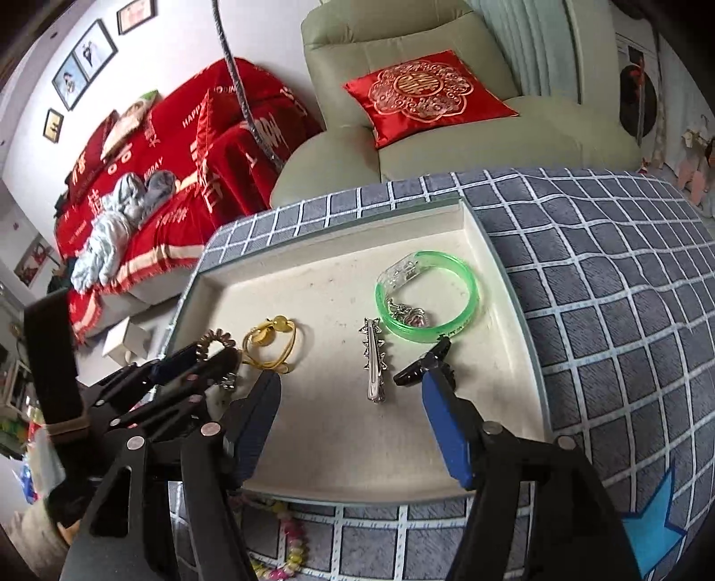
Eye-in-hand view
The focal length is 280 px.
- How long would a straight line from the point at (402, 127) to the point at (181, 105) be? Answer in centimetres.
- About 119.4 cm apart.
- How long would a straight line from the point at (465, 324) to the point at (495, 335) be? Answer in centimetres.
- About 2.3 cm apart.
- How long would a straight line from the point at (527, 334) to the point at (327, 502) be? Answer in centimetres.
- About 13.7 cm apart.
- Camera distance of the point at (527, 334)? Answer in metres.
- Depth: 0.128 m.
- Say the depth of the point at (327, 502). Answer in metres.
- I'd say 0.111 m.
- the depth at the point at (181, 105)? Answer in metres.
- It's about 0.921 m away.
